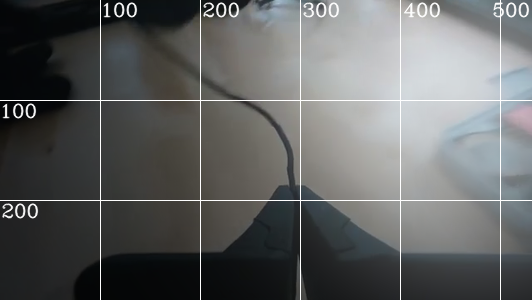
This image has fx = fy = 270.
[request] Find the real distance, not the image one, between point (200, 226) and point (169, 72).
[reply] Around 7.7 inches.
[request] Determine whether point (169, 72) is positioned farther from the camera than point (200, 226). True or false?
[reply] True.
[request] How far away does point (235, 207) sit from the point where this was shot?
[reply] Around 7.6 inches.
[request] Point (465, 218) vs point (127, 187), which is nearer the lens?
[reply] Point (465, 218).
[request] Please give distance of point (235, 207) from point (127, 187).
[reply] Around 3.5 inches.
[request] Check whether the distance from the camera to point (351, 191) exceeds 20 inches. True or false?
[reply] False.
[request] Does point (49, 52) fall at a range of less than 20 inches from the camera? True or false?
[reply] True.
